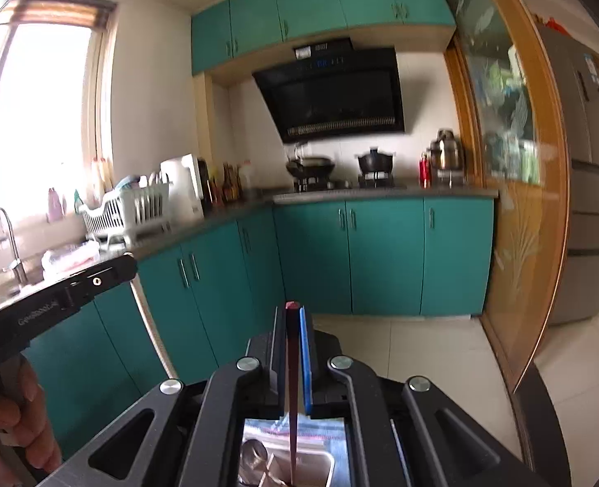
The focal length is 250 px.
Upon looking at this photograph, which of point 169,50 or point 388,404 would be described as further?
point 169,50

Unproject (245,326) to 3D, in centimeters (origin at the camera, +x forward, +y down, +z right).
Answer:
(114.8, 39.4, -25.8)

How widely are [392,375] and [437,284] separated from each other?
0.58 meters

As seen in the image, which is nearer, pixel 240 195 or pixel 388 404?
pixel 388 404

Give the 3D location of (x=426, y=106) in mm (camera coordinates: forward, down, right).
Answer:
(1440, -977, 900)

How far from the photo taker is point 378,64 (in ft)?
3.78

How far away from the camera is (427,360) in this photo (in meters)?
1.05

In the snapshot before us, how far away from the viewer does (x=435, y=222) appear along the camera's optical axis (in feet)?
3.89

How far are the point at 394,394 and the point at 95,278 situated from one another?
6.83 inches

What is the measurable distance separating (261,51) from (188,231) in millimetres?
1306

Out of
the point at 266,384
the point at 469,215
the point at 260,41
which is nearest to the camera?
the point at 266,384

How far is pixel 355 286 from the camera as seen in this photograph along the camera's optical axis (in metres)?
1.44

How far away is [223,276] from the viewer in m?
1.01

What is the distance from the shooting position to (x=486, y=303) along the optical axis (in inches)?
46.89

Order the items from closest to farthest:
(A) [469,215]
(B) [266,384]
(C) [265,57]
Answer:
(B) [266,384], (A) [469,215], (C) [265,57]

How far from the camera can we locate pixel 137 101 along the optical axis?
3.446 feet

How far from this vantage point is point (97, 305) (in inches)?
18.67

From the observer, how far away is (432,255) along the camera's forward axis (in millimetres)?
1241

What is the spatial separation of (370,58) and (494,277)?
1.43 meters

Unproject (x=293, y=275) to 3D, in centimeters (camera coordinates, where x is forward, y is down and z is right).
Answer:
(154.3, 19.3, -3.6)

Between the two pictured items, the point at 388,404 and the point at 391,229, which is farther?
the point at 391,229

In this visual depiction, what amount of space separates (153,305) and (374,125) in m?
1.63

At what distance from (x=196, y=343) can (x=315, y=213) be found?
906 mm
